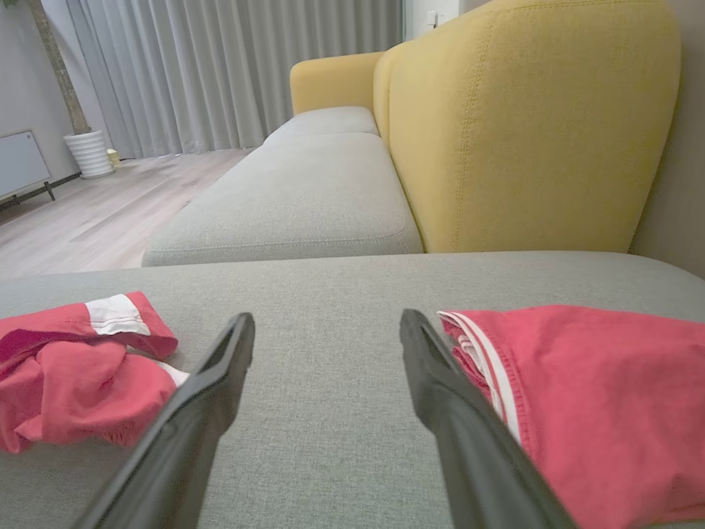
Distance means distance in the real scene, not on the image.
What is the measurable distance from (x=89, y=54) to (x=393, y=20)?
2899 millimetres

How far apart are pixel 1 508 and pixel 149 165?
147.79 inches

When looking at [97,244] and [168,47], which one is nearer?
[97,244]

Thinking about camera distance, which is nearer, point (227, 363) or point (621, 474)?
point (227, 363)

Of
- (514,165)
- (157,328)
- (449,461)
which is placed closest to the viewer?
(449,461)

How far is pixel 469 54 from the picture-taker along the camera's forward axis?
0.531 m

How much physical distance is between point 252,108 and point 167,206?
1920 mm

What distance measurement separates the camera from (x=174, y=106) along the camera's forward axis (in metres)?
3.613

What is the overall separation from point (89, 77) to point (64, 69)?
0.679m

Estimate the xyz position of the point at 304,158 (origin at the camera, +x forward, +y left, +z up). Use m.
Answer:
(1.121, 0.148, 0.322)

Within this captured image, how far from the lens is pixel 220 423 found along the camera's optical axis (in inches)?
2.99

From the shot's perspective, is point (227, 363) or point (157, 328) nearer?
point (227, 363)

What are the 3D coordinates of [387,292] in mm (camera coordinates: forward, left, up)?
(399, -38, -31)

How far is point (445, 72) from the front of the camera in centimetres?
60.3

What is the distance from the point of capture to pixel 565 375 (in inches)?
9.54

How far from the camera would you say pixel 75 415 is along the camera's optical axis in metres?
0.185

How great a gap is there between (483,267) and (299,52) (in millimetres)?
3629

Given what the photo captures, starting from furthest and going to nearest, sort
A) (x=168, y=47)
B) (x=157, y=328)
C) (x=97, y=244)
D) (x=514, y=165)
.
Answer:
(x=168, y=47) → (x=97, y=244) → (x=514, y=165) → (x=157, y=328)

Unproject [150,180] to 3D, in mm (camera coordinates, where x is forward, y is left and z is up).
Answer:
(2823, 1618, 678)

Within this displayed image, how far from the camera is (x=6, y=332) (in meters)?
0.233

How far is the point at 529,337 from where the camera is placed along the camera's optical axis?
27.4 cm

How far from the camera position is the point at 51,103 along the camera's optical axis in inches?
114.28

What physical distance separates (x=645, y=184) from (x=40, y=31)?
4.027 metres
